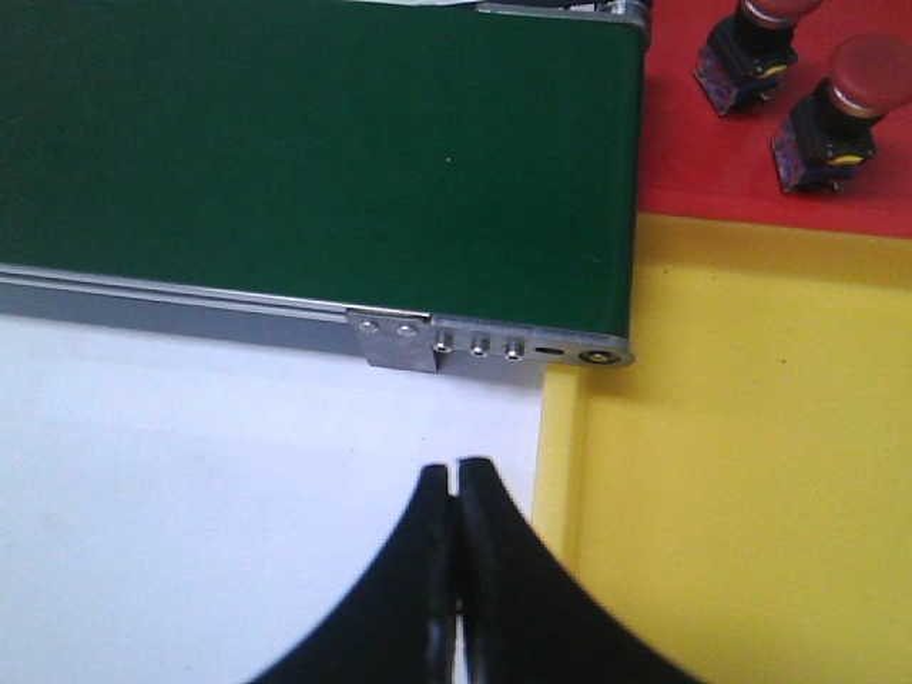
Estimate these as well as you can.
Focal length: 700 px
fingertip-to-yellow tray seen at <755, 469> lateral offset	0.13 metres to the right
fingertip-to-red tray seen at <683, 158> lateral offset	0.12 metres to the right
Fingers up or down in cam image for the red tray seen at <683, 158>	Up
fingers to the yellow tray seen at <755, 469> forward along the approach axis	0.17 metres
